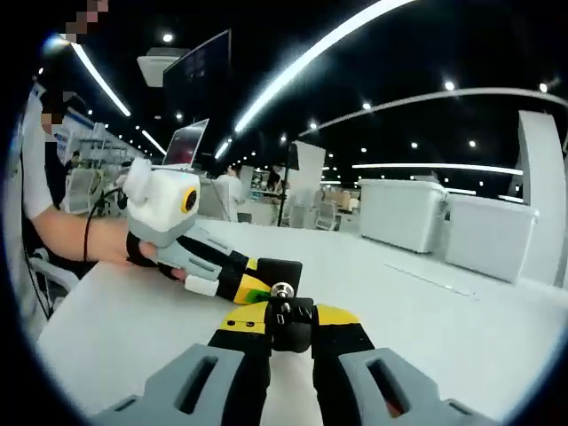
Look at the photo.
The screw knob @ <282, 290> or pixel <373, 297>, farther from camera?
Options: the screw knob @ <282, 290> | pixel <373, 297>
pixel <373, 297>
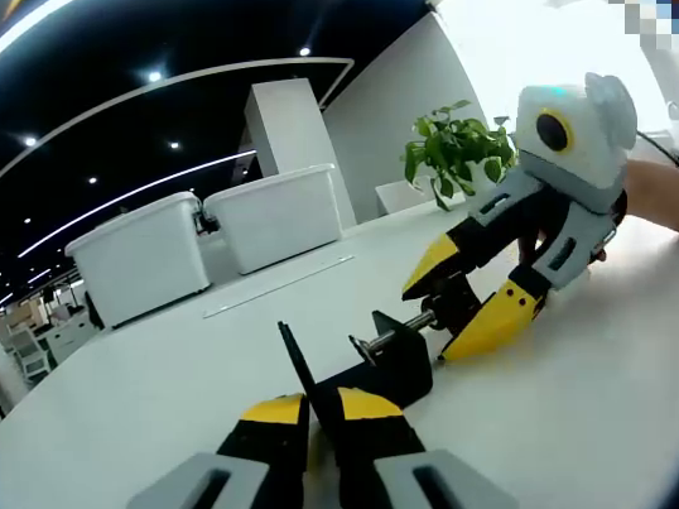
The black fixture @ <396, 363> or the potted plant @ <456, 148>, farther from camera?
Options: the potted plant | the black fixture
the potted plant
